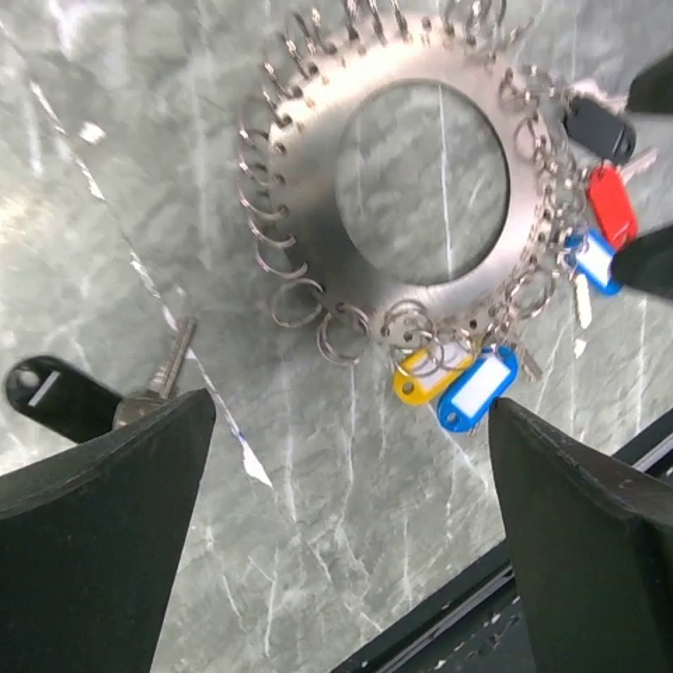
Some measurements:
1. If the small dark key at (593, 126) and the blue tag at (466, 400) were packed into a tray keeping their left-to-right order from the photo, which end would the small dark key at (593, 126) go in, left or right?
right
2. Which of the two gets the smaller horizontal pixel coordinate, the blue tag at (466, 400) or the small dark key at (593, 126)?
the blue tag
